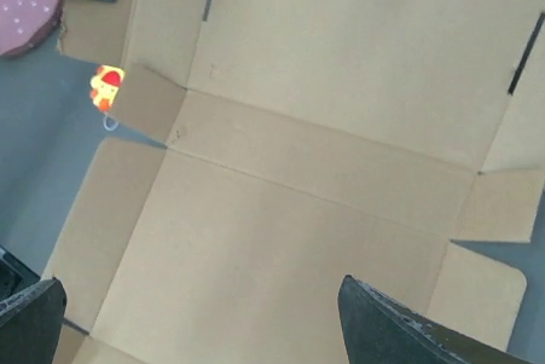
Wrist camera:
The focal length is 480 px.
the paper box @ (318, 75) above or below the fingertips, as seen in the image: above
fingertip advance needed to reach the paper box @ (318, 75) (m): 0.27
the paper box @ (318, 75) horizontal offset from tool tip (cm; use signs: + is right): 9
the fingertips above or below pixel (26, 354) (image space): above
